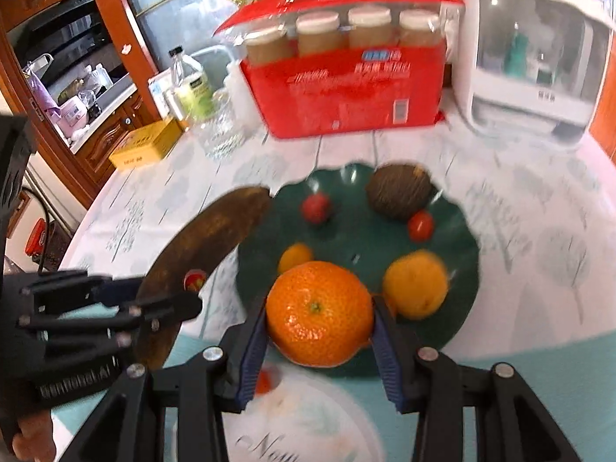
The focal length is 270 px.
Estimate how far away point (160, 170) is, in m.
0.460
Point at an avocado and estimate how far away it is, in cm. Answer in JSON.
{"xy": [399, 191], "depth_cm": 24.2}
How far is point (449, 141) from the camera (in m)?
0.357
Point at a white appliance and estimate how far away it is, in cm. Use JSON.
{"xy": [499, 72], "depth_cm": 25.7}
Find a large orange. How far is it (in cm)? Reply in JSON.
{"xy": [319, 305], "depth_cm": 9.6}
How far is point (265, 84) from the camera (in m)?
0.320
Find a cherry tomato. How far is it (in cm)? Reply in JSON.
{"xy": [421, 224], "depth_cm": 25.2}
